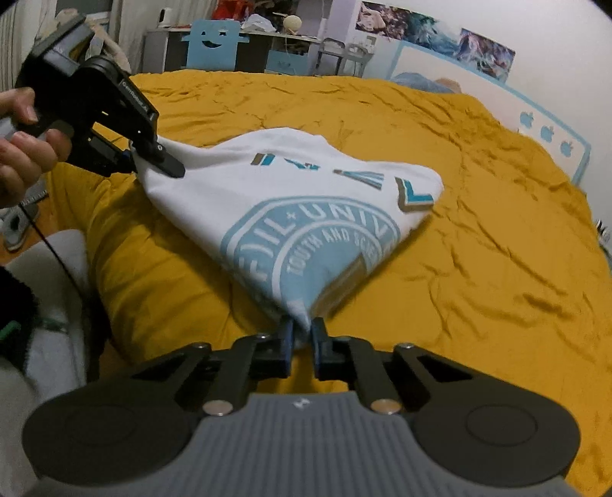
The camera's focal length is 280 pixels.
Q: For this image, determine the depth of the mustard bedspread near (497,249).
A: approx. 0.342 m
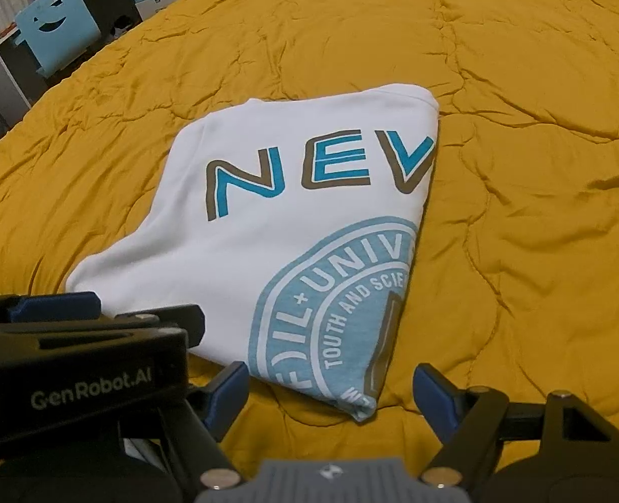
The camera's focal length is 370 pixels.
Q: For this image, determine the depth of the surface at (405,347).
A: approx. 0.233 m
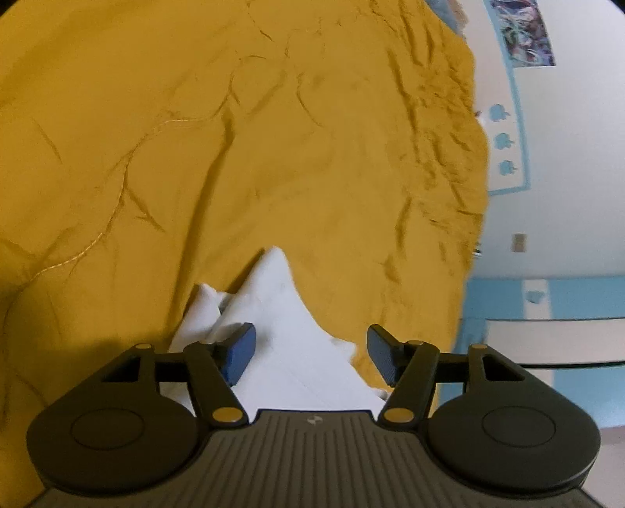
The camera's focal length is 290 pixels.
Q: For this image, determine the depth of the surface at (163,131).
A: approx. 0.133 m
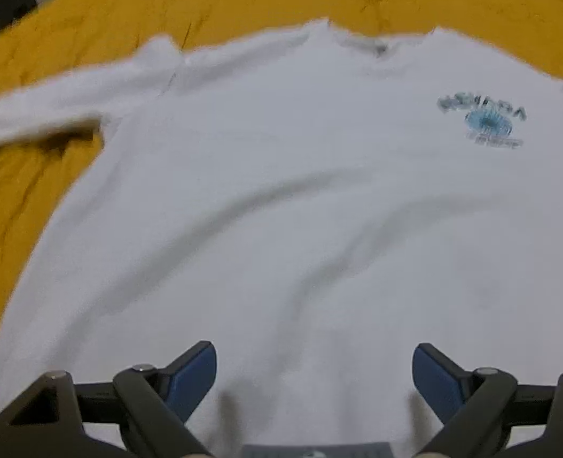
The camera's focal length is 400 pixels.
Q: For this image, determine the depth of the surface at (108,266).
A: approx. 0.239 m
